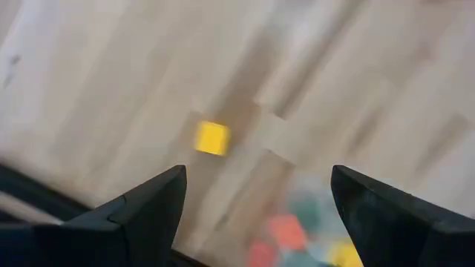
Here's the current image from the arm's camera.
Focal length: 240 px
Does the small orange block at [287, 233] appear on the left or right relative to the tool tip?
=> Right
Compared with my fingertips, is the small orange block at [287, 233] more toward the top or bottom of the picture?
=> Bottom
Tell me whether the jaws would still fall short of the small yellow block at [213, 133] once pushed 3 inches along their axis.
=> Yes
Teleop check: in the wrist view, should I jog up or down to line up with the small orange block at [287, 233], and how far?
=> 7.3 inches down
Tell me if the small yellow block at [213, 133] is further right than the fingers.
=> No
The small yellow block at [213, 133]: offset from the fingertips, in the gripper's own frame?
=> 1.6 inches left, then 1.3 inches down, then 6.2 inches forward
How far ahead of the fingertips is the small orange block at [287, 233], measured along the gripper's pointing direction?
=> 6.7 inches
